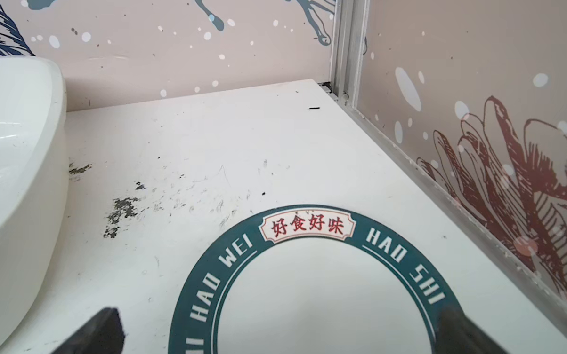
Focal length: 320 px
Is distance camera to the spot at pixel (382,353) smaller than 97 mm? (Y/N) N
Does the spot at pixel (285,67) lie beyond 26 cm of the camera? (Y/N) Y
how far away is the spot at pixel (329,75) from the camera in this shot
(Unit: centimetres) 54
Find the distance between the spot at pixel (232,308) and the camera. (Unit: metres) 0.22
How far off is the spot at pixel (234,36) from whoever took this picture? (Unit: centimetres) 46
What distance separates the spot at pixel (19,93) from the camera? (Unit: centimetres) 34
